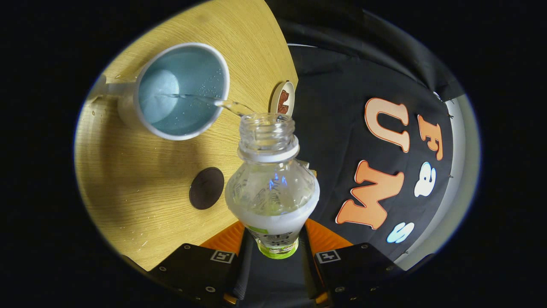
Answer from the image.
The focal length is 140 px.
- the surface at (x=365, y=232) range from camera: 551 mm
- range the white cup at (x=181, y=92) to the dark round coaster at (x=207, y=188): 221 mm
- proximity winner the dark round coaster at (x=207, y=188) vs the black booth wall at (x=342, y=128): The dark round coaster
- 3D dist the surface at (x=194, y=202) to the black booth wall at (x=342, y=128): 686 mm
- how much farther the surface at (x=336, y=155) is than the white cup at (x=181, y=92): 504 mm
